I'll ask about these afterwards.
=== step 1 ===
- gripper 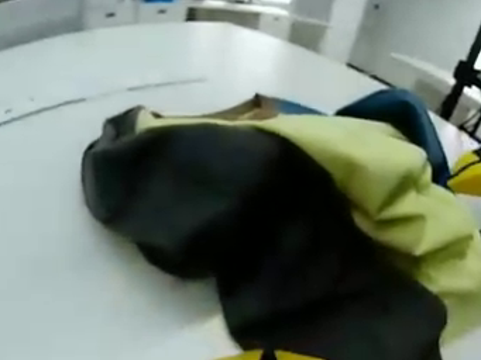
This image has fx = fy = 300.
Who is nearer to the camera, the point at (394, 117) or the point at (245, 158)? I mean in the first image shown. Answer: the point at (245, 158)
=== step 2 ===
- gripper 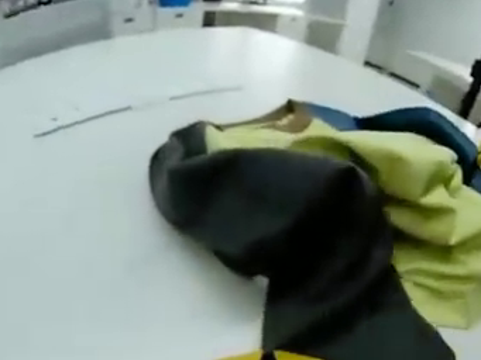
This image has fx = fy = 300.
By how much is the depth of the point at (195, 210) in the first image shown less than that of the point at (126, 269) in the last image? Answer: 3.8 centimetres
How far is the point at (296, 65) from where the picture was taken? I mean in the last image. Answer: around 58.0 centimetres
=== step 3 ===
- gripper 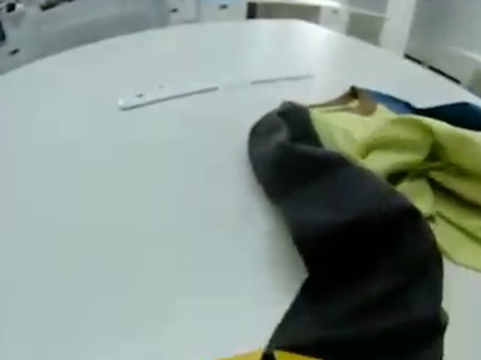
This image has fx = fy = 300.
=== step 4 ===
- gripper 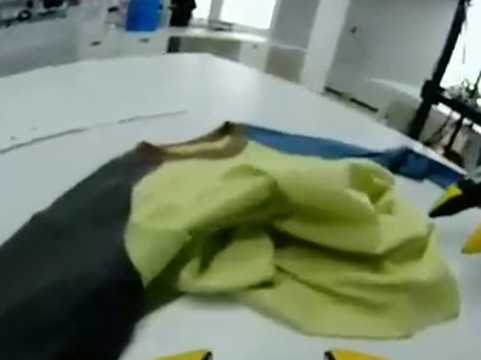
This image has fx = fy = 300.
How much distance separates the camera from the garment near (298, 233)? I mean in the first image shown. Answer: around 14.0 centimetres
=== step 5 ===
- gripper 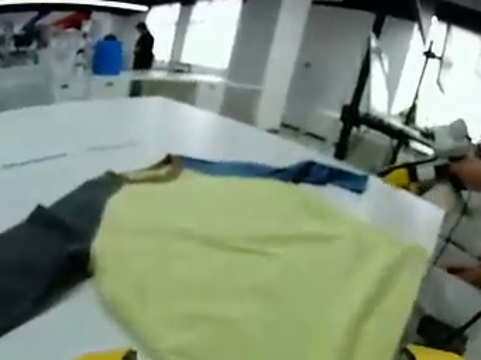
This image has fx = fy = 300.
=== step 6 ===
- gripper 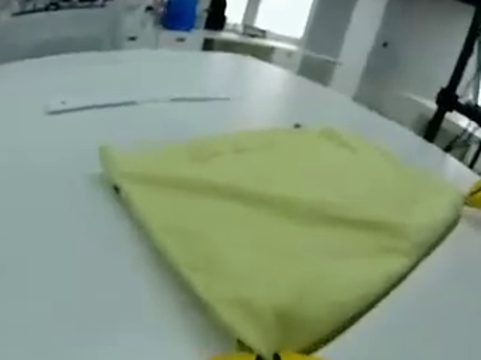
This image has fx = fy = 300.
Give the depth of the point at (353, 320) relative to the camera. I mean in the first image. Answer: around 12.3 centimetres
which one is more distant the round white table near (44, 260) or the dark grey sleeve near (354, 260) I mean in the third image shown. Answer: the round white table
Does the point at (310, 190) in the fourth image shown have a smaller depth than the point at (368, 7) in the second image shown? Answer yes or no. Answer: yes
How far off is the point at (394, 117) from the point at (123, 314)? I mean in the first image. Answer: around 25.0 centimetres
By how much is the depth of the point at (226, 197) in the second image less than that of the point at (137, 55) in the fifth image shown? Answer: 408.2 centimetres
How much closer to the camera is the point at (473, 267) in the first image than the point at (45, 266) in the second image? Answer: 2.7 centimetres
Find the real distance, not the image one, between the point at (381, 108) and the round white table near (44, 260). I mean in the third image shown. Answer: around 38.7 centimetres
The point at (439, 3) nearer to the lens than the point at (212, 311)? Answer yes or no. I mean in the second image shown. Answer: no
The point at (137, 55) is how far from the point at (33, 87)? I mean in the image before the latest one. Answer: around 378.1 centimetres
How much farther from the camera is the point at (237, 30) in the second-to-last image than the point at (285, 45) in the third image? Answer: 362.5 centimetres
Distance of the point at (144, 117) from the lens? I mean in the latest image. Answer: around 36.1 centimetres
